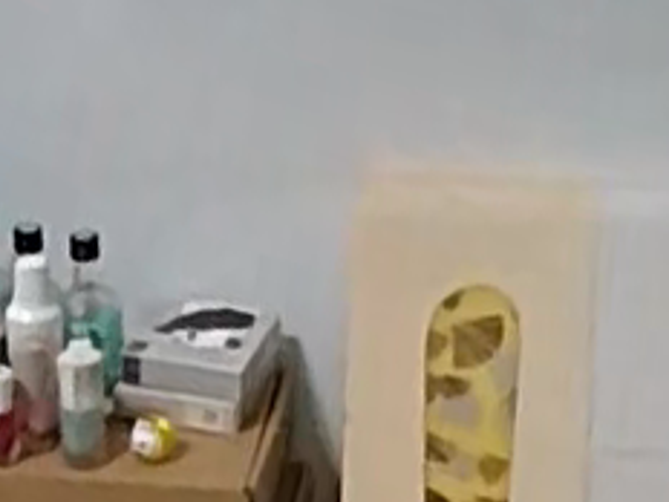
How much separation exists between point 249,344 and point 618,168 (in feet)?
0.78

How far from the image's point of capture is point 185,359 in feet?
3.29

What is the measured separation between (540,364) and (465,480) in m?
0.09

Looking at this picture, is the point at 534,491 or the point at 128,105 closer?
the point at 128,105

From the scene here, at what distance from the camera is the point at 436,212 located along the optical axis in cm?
97.0

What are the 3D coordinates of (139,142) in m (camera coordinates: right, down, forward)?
(-0.111, -0.062, 0.970)

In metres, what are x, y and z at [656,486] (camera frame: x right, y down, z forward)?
(0.181, 0.133, 0.994)

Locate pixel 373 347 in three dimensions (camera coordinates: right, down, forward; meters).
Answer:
(0.024, 0.060, 1.063)

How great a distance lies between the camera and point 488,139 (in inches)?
39.11

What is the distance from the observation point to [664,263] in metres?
1.00

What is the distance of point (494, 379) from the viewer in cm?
99.4

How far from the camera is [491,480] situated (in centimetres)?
99.5

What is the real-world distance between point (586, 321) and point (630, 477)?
0.300 ft

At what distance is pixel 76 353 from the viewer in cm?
95.1

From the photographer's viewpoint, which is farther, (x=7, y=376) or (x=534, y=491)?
(x=534, y=491)

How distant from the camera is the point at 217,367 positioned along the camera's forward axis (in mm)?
1004

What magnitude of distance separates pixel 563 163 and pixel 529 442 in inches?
7.02

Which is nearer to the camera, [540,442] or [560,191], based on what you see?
[560,191]

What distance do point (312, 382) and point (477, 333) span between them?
5.20 inches

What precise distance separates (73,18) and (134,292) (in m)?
0.22

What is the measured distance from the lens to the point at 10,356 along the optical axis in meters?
1.00
